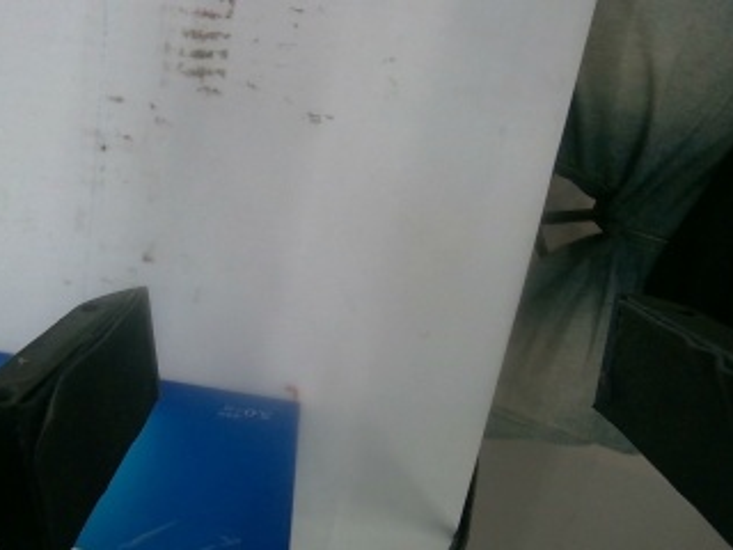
**Can you tell me whether the spot at pixel column 184, row 321 or the spot at pixel column 587, row 436 is closer to the camera? Format: JSON**
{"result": "spot at pixel column 184, row 321"}

**How far do you reckon the spot at pixel column 358, row 202 is from the spot at pixel column 255, row 326? Answer in cm. Format: JSON**
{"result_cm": 11.1}

**what depth is the spot at pixel column 101, row 40 at
Answer in cm. Format: JSON**
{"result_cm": 29.4}

**Is the spot at pixel column 264, row 509 further back in the scene than the spot at pixel column 232, row 271? Format: JSON**
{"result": false}

**Determine whether the spot at pixel column 255, row 326 is positioned at a distance of less than 20 cm from the camera. Format: JSON**
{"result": false}

**What is the depth value of the spot at pixel column 358, row 202? Answer in cm. Format: JSON**
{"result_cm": 33.3}

